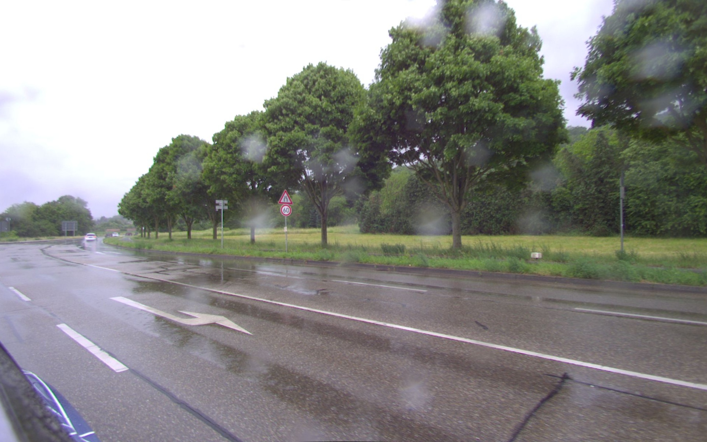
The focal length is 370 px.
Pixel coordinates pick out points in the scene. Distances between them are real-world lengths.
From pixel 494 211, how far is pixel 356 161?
30.4 metres

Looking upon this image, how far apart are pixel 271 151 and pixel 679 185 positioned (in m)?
37.0

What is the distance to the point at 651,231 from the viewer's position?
3367 centimetres

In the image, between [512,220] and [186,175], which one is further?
[512,220]

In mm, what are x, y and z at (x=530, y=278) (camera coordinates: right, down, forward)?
(5039, 1564, 10129)

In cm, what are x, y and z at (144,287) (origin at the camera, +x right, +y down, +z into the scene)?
(-533, 172, 964)

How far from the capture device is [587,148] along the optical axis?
46280 millimetres

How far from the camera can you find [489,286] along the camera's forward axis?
11.1m

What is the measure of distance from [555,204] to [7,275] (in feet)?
152

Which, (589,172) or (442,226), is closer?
(589,172)

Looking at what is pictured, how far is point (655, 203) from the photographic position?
34.4 metres

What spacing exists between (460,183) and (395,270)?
734cm

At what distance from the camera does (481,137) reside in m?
14.2

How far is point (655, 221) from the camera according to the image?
3358cm

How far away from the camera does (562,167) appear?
16.4 metres

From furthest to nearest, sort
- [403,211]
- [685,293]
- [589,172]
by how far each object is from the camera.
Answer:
[403,211]
[589,172]
[685,293]

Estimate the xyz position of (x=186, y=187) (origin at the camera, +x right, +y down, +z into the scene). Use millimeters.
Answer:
(-15842, -3074, 36110)

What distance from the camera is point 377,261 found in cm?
1405

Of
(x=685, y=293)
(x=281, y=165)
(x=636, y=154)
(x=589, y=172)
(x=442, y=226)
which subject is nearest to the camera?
(x=685, y=293)

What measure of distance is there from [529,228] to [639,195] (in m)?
10.9

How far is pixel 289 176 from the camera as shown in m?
27.0

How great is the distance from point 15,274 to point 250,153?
1372 centimetres

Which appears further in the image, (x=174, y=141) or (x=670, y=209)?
(x=174, y=141)
